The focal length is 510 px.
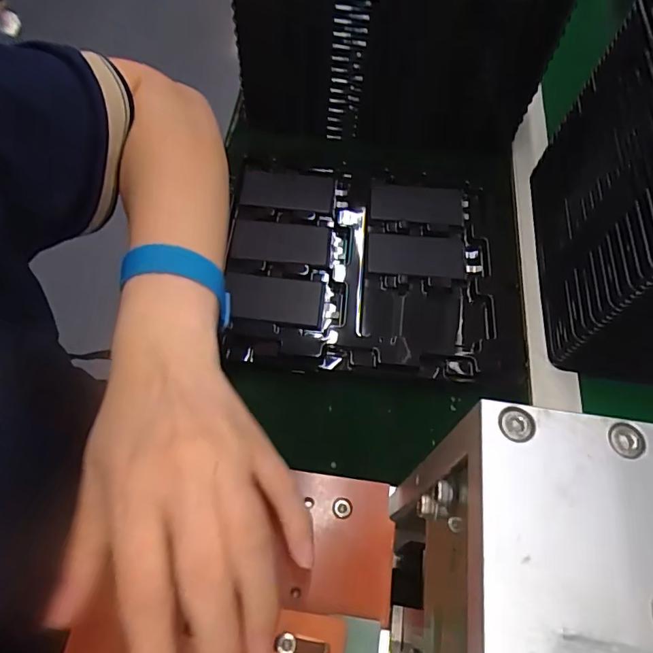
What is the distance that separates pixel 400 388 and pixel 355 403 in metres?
0.037

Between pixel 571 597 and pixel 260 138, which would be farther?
pixel 260 138

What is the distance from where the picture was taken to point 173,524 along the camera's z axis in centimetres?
19.0

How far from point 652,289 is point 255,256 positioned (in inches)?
11.53

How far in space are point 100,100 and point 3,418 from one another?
18.6 cm

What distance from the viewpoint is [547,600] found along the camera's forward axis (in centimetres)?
11.7

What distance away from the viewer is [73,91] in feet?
0.955

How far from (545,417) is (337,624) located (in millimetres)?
143

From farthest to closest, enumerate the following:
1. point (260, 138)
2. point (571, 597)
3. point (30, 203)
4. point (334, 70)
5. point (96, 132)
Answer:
point (260, 138)
point (334, 70)
point (96, 132)
point (30, 203)
point (571, 597)

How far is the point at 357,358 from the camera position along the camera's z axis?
0.393 m

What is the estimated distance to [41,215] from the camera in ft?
0.860

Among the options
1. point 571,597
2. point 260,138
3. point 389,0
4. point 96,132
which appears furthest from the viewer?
point 260,138

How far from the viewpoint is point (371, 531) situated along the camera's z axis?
0.247m

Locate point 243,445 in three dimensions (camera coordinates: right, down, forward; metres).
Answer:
(-0.036, 0.051, 0.217)

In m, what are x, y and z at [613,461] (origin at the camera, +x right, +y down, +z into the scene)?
(0.076, 0.036, 0.134)

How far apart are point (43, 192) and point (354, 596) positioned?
0.820 ft

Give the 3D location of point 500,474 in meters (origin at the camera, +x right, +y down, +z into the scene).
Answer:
(0.045, 0.038, 0.131)

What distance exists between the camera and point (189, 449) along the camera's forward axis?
0.673 feet

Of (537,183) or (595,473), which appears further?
(537,183)

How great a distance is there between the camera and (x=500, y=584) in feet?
0.391

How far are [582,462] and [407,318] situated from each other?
0.297m

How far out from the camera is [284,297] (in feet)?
1.601

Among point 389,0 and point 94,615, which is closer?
point 94,615
